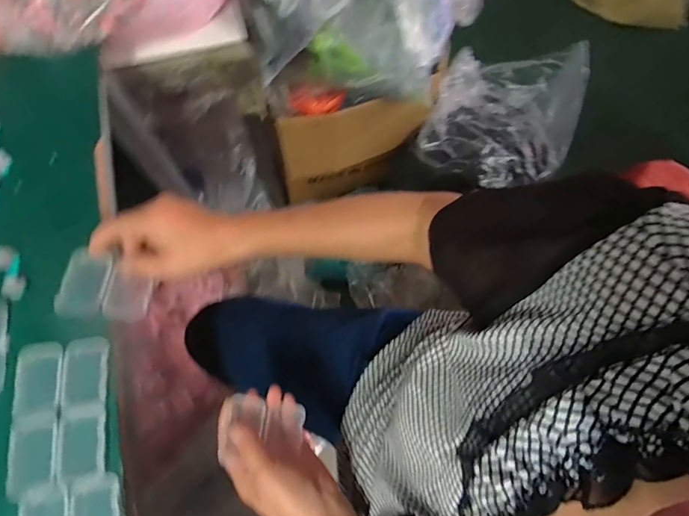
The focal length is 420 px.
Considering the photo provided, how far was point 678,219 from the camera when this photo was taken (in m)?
0.19

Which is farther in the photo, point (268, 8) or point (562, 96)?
point (562, 96)

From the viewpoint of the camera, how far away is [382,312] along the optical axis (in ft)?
1.92

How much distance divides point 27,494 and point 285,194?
0.83 m

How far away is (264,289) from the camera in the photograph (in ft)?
3.54

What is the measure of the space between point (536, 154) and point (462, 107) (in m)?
0.21

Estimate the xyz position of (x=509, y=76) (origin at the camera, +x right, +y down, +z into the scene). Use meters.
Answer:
(0.433, -0.479, 1.091)

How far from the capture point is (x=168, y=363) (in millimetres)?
951

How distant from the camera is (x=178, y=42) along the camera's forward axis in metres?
0.59

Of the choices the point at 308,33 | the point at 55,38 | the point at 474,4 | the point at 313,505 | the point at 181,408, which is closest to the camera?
the point at 313,505

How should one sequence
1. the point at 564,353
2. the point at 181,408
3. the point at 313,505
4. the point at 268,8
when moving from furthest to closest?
1. the point at 181,408
2. the point at 268,8
3. the point at 313,505
4. the point at 564,353

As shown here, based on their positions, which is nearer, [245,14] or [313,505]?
[313,505]

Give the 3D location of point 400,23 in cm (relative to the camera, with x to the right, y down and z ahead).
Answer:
(10.1, -42.8, 75.0)

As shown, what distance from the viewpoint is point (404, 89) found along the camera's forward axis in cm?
82.4

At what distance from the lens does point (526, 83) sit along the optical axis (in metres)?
1.07

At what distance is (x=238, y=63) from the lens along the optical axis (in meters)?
0.62

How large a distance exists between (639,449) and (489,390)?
3.62 inches

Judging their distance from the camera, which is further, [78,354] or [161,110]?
[161,110]

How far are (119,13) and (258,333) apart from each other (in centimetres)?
42.6

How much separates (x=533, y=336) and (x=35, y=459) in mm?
404

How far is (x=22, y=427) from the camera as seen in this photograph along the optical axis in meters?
0.36

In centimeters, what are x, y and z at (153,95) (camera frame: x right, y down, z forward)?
(-29.5, -25.2, 64.0)

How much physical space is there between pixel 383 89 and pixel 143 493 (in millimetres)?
933
